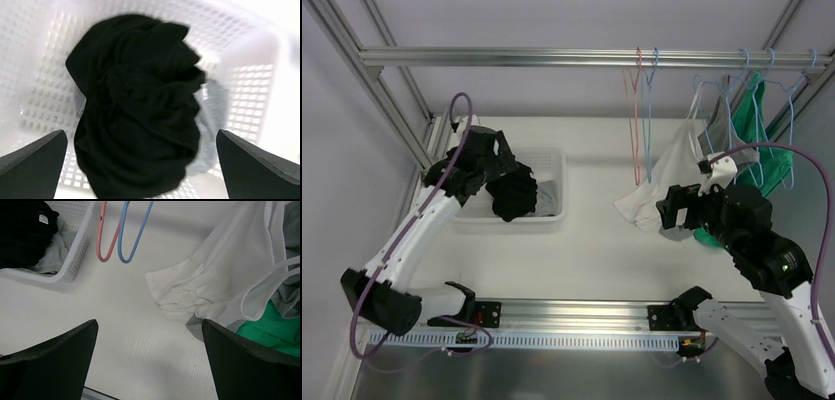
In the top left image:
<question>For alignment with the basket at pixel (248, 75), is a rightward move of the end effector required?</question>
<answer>yes</answer>
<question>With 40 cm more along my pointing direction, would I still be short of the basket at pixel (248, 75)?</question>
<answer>no</answer>
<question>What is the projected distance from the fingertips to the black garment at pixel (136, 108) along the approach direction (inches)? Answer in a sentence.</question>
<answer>Projected onto the approach axis, the distance from the fingertips to the black garment at pixel (136, 108) comes to 2.4 in.</answer>
